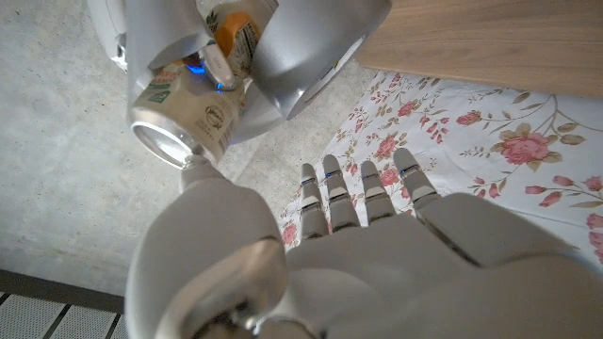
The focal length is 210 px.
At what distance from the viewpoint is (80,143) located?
2.501 feet

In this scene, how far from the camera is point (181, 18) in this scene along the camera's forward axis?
0.453 feet

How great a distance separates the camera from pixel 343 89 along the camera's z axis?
89.1 centimetres

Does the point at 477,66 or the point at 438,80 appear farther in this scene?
the point at 438,80

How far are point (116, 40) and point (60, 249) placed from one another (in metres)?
1.230

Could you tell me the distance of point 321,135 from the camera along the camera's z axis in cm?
96.2

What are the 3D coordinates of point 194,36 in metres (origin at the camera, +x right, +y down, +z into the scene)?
(-0.068, -0.085, 0.140)

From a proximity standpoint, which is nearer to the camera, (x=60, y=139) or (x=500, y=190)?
(x=500, y=190)

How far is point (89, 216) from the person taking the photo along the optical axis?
888 mm

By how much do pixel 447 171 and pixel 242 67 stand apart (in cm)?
44.3

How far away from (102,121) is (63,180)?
28.4 cm

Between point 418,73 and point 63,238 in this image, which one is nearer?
point 418,73

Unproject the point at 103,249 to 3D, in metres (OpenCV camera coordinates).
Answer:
(-0.896, 0.316, 0.970)

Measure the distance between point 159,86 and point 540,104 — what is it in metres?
0.556

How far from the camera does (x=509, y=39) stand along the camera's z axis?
12.72 inches

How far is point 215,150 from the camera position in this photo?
0.148 m

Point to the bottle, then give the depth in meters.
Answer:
(192, 104), 0.139 meters

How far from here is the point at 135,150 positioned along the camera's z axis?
0.813 meters
